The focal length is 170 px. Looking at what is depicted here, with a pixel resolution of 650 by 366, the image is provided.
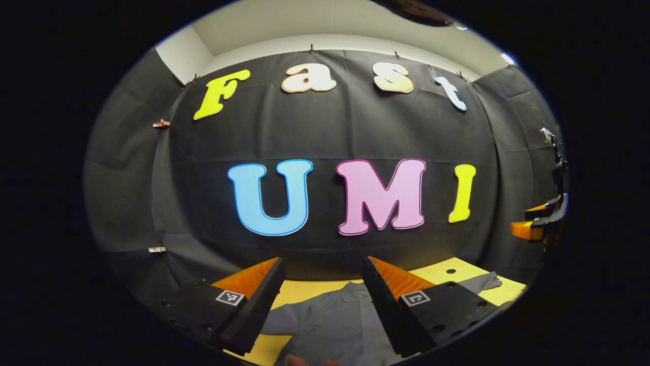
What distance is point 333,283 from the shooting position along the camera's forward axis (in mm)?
652

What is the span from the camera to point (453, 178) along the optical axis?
0.562 metres

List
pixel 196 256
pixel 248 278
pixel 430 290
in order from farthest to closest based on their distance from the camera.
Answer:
pixel 196 256
pixel 248 278
pixel 430 290

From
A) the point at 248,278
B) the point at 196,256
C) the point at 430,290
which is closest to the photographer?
the point at 430,290

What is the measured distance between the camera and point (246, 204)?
56.7cm

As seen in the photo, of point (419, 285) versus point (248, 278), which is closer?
point (419, 285)

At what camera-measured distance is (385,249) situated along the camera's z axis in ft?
1.955

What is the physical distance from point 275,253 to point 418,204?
624mm

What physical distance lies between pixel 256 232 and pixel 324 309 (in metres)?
0.439

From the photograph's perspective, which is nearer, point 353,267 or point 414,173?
point 414,173

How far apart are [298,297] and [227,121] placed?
90.5 centimetres

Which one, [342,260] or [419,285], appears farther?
[342,260]

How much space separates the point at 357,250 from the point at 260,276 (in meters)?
0.570

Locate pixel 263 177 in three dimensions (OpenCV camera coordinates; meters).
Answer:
(-0.223, -0.039, 0.567)

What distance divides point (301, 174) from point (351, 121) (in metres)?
0.295

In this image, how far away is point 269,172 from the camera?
56.8cm

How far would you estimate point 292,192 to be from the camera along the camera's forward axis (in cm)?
57.4

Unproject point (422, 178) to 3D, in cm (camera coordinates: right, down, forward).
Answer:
(38.8, -3.5, 55.9)

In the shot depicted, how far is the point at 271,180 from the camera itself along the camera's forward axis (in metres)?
0.569

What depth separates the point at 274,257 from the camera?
24.35 inches

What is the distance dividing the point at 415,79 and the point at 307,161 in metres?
0.755

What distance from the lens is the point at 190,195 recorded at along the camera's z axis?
55.5cm

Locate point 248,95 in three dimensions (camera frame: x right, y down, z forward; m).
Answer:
(-0.339, -0.456, 0.557)
